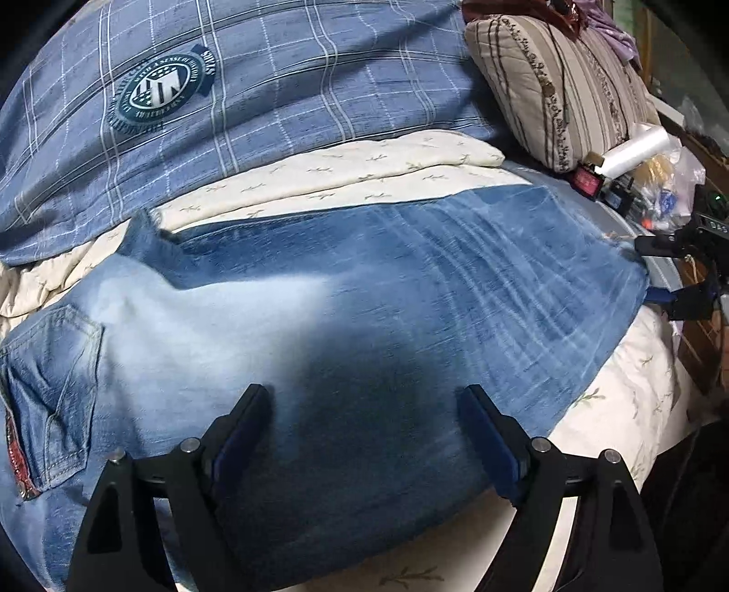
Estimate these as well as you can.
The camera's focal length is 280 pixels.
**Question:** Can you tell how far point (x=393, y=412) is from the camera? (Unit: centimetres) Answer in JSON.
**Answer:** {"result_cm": 11.1}

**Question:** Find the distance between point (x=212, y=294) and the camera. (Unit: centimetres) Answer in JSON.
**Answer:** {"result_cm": 12.9}

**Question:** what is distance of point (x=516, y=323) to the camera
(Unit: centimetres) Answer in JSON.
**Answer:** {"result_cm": 14.0}

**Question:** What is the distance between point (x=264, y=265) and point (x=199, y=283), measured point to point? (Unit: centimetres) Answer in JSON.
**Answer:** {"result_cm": 4.5}

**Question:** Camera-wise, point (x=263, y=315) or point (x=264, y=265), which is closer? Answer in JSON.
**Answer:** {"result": "point (x=263, y=315)"}

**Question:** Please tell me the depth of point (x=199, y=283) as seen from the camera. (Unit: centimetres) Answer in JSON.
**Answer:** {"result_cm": 15.7}

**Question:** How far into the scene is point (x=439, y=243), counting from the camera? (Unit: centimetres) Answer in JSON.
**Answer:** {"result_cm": 16.9}

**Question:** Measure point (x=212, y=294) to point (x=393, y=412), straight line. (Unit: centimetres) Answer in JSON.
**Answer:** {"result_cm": 10.5}

